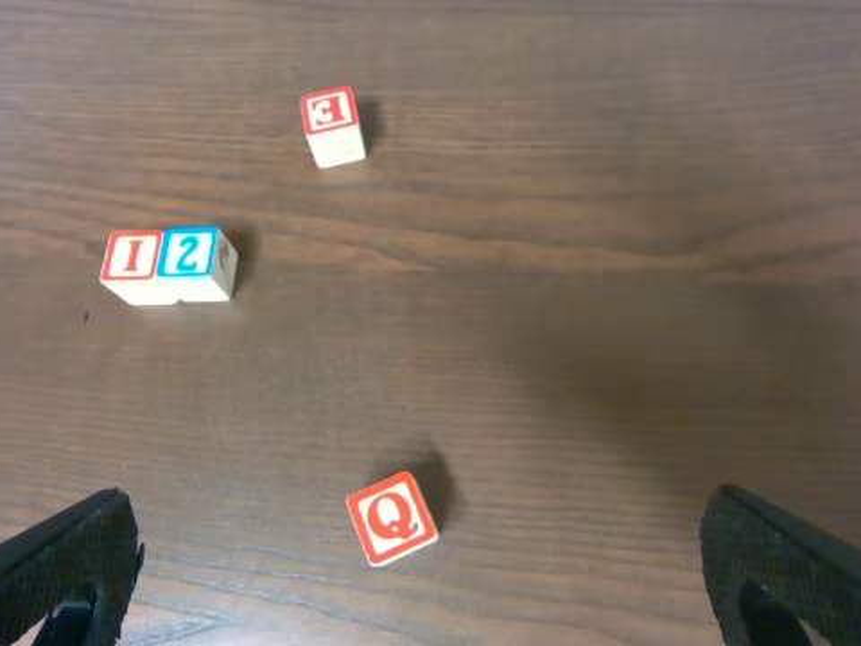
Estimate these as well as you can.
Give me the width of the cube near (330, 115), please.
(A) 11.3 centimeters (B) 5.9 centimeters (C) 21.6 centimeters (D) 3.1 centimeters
D
